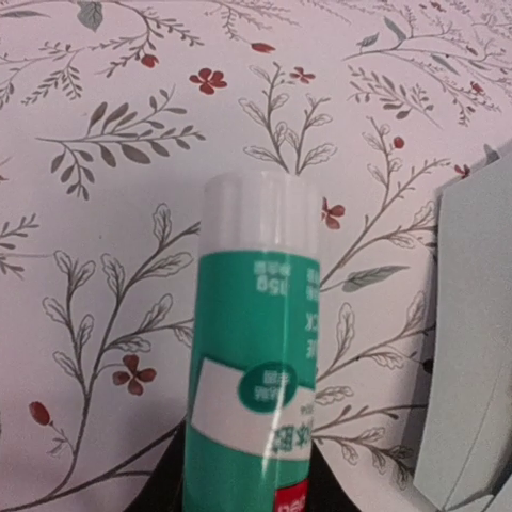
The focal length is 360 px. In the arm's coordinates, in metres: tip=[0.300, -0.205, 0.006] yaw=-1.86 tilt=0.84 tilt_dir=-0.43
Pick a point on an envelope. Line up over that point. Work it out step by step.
Envelope: pixel (481, 453)
Spot straight below the gripper: (241, 434)
Error right in the image ~ 0.083 m
Error up in the image ~ -0.018 m
Image right, in the arm's axes = (cos(yaw), sin(yaw)) = (cos(-1.86), sin(-1.86)) = (-0.285, -0.958)
Image up, in the arm's axes = (-sin(yaw), cos(yaw)) = (0.958, -0.285)
Move = error right * image right + error up * image up = 0.083 * (-0.285, -0.958) + (-0.018) * (0.958, -0.285) = (-0.041, -0.074) m
Goal = tip + move = (0.300, -0.205) + (-0.041, -0.074) = (0.259, -0.279) m
Length of the move = sqrt((-0.041)**2 + (-0.074)**2) = 0.085 m
Lined up already (within 0.02 m)? 0.085 >= 0.02, so no
